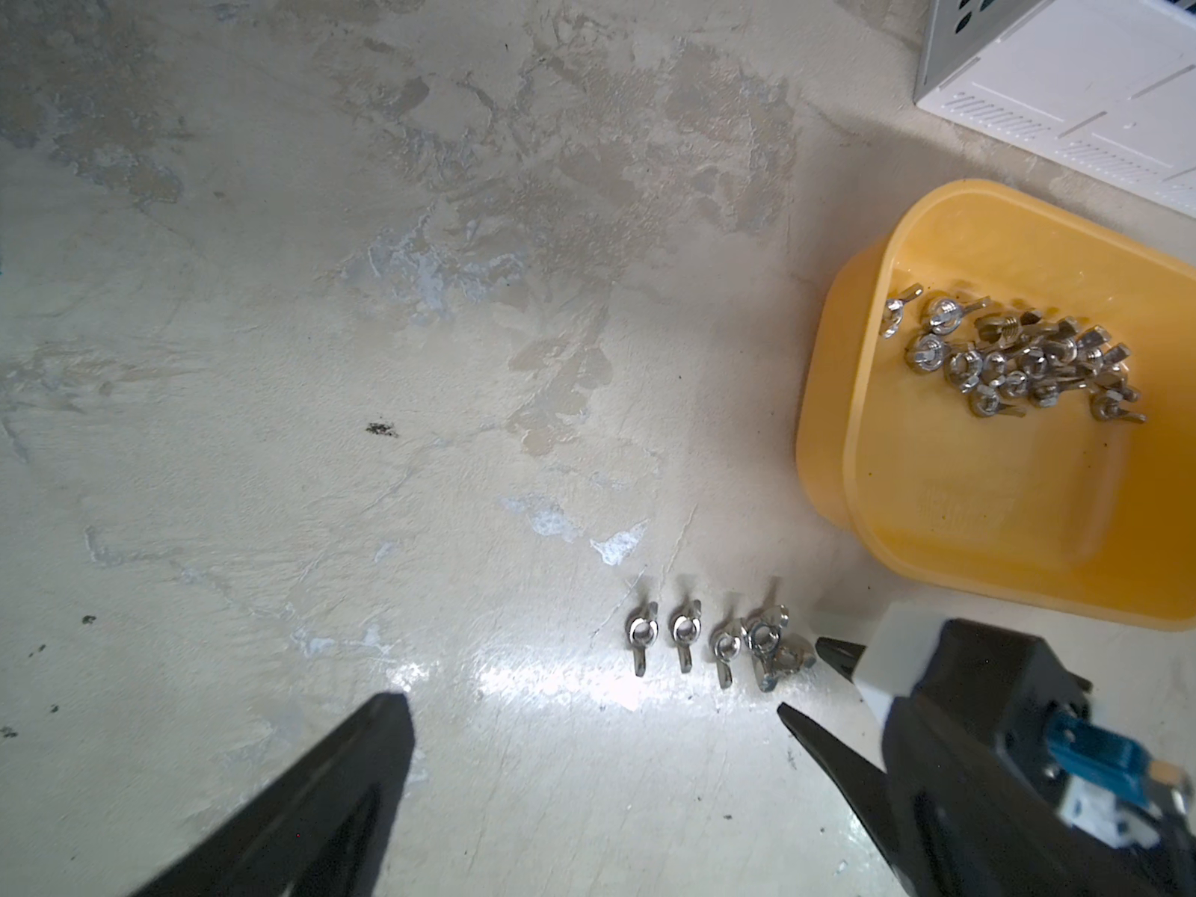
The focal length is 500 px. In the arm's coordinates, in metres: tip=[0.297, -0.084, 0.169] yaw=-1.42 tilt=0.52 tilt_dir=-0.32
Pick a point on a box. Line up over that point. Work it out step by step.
Box: pixel (992, 512)
Going straight down, the gripper lands at: (574, 542)
Offset right in the picture ≈ 0.246 m
Offset up in the picture ≈ 0.005 m
Picture right, in the arm's axes = (cos(yaw), sin(yaw)) = (cos(-1.42), sin(-1.42)) = (0.150, -0.989)
Picture up, in the arm's axes = (-sin(yaw), cos(yaw)) = (0.989, 0.150)
Move = offset right * picture right + offset up * picture up = 0.246 * (0.150, -0.989) + 0.005 * (0.989, 0.150) = (0.042, -0.243) m
New position = tip + move = (0.297, -0.084) + (0.042, -0.243) = (0.339, -0.327) m
Distance to move = sqrt(0.042^2 + (-0.243)^2) = 0.247 m
Lined up to begin with (within 0.02 m)? 0.247 >= 0.02, so no
